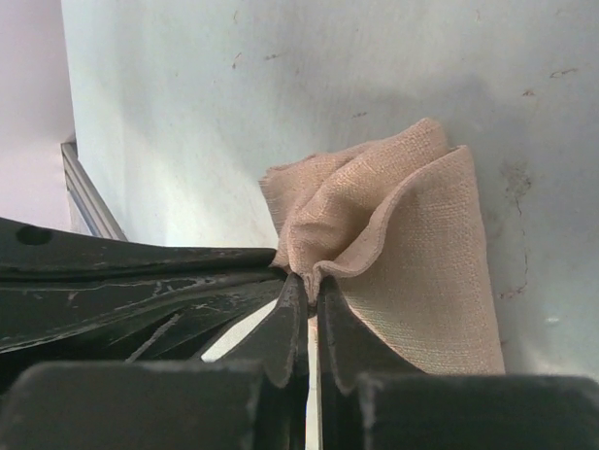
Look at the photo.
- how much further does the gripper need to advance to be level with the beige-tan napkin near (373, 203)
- The beige-tan napkin near (373, 203): 0.8 cm.
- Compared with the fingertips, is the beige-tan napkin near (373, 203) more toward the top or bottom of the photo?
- The beige-tan napkin near (373, 203) is nearer the top of the photo than the fingertips.
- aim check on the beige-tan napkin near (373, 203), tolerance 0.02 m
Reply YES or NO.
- NO
